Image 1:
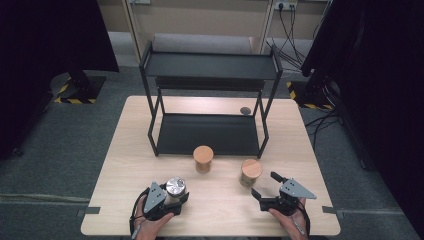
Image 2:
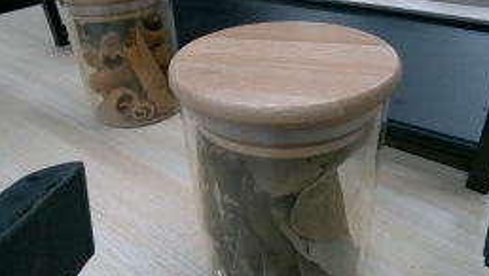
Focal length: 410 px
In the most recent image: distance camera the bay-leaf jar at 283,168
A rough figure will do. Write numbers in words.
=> one hundred eleven millimetres
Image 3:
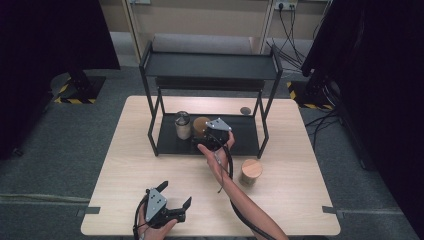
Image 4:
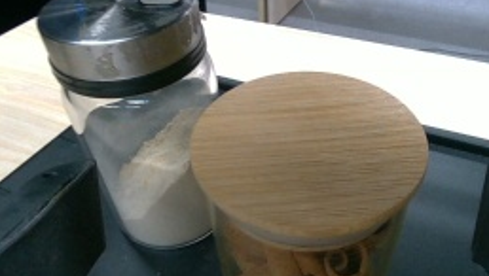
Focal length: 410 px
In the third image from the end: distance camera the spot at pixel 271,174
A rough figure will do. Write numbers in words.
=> one hundred twelve millimetres
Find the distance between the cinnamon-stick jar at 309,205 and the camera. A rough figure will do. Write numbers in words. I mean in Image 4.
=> one hundred one millimetres
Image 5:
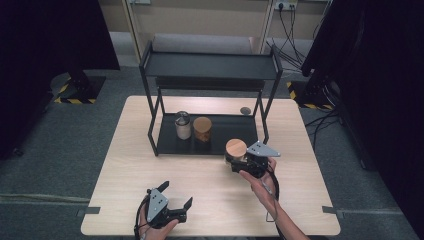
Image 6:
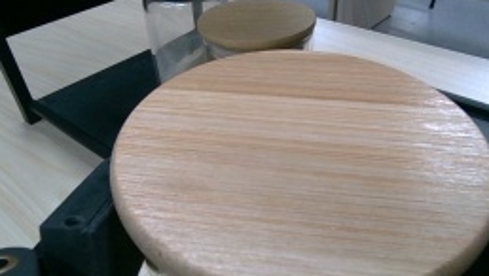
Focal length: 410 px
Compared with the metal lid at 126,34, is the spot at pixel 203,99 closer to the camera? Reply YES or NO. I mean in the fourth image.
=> NO
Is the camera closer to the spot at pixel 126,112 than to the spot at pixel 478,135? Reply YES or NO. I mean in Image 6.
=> NO
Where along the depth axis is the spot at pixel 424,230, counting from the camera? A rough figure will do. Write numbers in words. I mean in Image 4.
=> one hundred ninety millimetres
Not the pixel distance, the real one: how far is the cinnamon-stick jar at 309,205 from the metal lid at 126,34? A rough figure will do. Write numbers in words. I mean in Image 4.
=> seventy-three millimetres
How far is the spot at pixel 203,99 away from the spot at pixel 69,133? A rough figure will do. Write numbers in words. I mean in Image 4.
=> one hundred sixty-four millimetres
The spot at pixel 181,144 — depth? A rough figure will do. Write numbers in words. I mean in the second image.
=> two hundred forty-one millimetres
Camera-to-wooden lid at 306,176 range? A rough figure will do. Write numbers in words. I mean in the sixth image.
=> sixty-nine millimetres
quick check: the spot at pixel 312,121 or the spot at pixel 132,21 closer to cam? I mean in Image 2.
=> the spot at pixel 312,121
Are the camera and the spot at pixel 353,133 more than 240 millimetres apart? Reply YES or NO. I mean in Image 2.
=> NO
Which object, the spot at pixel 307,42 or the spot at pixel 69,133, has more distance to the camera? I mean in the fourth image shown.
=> the spot at pixel 307,42
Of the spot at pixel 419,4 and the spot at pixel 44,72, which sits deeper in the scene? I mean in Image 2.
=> the spot at pixel 419,4
